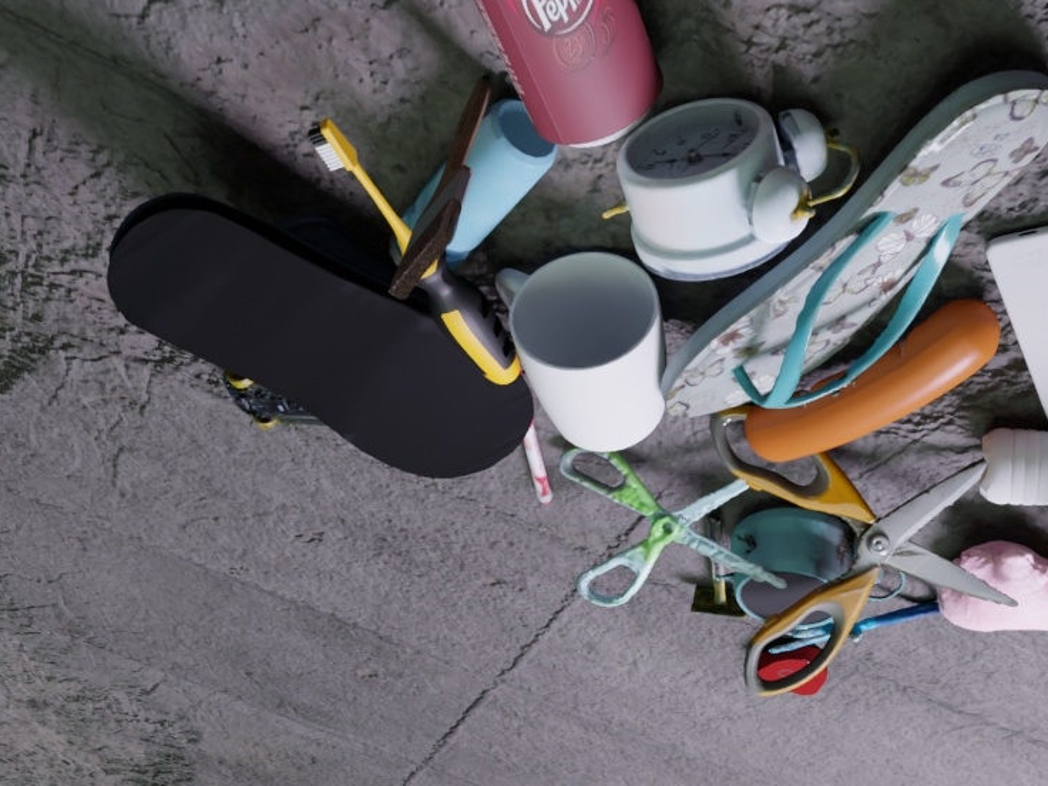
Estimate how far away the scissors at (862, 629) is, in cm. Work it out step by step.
Edges: (769, 646), (939, 610)
Real span across the line of sight: about 12.2 cm
Span in pixels = sqrt((939 - 769)^2 + (646 - 610)^2) = 174 px
Focal length: about 1310 px
Depth = focal length * real span / span in pixels = 1310 * 12.2 / 174 = 91.9 cm
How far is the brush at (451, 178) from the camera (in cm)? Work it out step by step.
Edges: (492, 79), (395, 298)
Real span across the line of sight: about 10.9 cm
Span in pixels = sqrt((492 - 395)^2 + (298 - 79)^2) = 240 px
Depth = focal length * real span / span in pixels = 1310 * 10.9 / 240 = 59.5 cm
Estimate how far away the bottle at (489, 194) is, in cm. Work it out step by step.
Edges: (526, 110), (414, 231)
Real span across the line of sight: about 8.6 cm
Span in pixels = sqrt((526 - 414)^2 + (231 - 110)^2) = 165 px
Depth = focal length * real span / span in pixels = 1310 * 8.6 / 165 = 68.3 cm
